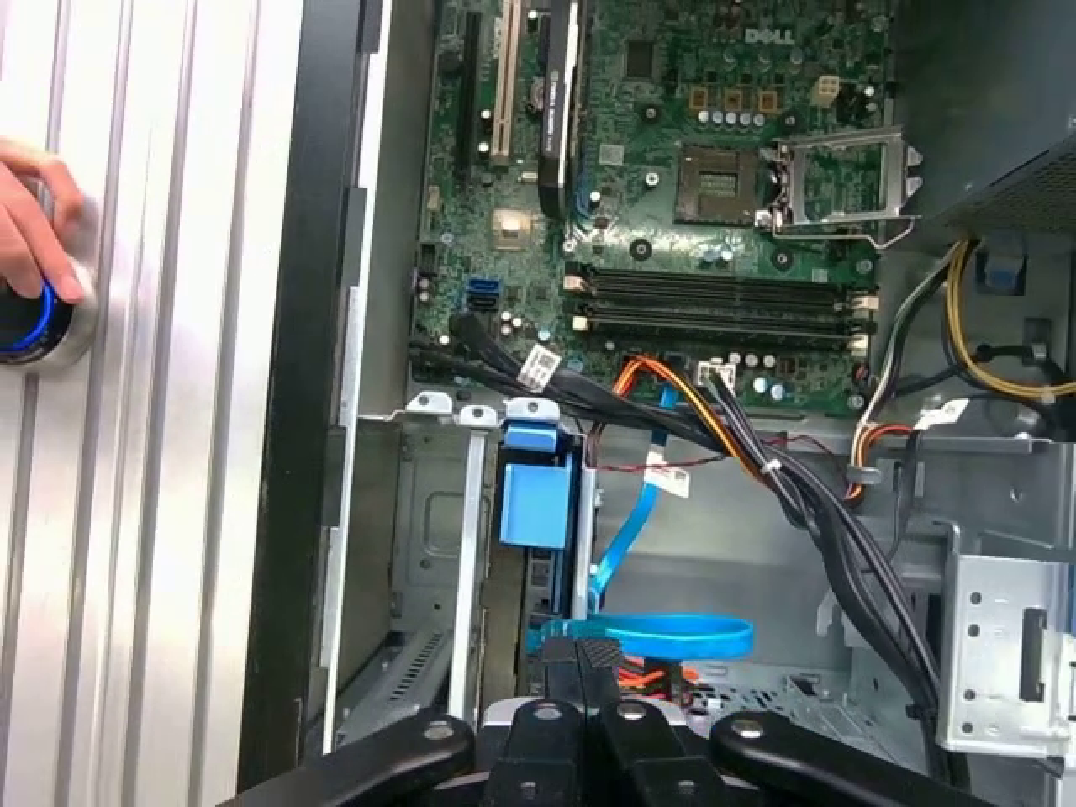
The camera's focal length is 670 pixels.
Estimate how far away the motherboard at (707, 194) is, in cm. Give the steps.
True size ≈ 24.3 cm
Edges: (428, 168), (898, 213)
Size in the image = √((898 - 428)² + (213 - 168)²) = 472 px
Distance from the camera = focal length × true size / size in the image = 670 × 24.3 / 472 = 34.5 cm
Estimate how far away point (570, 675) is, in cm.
14.6
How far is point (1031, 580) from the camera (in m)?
0.203
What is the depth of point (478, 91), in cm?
36.1
